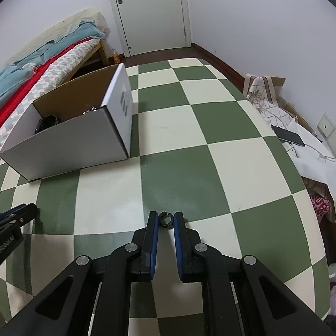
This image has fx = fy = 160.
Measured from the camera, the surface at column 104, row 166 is 16.9 cm away.
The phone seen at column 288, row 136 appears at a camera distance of 46.4 cm.
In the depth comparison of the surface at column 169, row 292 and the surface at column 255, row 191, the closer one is the surface at column 169, row 292.
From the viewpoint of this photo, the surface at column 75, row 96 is 20.1 cm away.
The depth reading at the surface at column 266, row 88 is 54.3 cm.
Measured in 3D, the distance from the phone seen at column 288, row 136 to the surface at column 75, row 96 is 64.9 cm.
